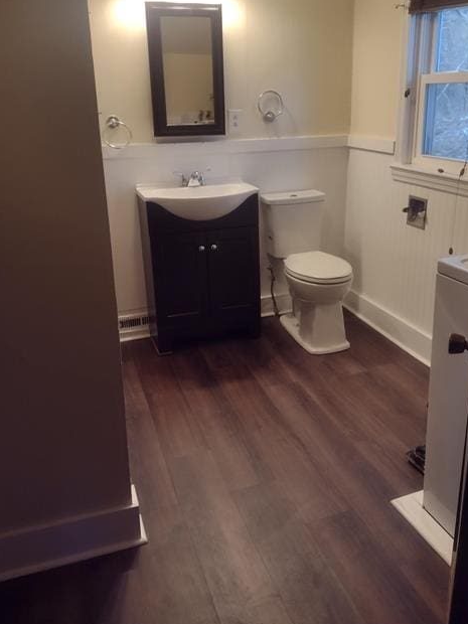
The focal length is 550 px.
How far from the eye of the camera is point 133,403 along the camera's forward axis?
2.71 meters

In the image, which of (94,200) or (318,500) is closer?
(94,200)

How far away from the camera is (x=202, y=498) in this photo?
2.07m

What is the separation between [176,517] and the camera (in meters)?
1.98

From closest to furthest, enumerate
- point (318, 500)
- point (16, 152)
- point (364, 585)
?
point (16, 152) < point (364, 585) < point (318, 500)

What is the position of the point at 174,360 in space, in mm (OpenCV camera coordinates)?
(-328, 269, 3112)

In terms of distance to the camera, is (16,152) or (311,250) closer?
(16,152)

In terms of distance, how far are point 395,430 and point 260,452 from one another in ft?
1.98

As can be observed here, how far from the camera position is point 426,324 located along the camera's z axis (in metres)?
2.96

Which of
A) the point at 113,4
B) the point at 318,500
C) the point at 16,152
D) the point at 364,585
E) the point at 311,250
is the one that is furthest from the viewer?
the point at 311,250

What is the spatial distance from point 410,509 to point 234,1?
271 cm

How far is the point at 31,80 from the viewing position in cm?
136

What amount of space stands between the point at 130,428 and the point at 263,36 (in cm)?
227

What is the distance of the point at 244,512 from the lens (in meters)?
1.99

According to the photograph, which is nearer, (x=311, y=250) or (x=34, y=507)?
(x=34, y=507)

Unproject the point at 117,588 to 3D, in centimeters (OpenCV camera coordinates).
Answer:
(-35, 82, 171)

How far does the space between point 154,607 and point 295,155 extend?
260 centimetres

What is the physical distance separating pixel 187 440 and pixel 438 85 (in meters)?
2.10

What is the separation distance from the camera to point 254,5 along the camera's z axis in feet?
10.00

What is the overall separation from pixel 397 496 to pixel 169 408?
112 cm

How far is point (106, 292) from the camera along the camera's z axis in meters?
1.61

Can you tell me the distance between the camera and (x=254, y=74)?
3.18 m

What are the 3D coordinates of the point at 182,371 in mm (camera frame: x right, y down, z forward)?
(-272, 317, 2991)
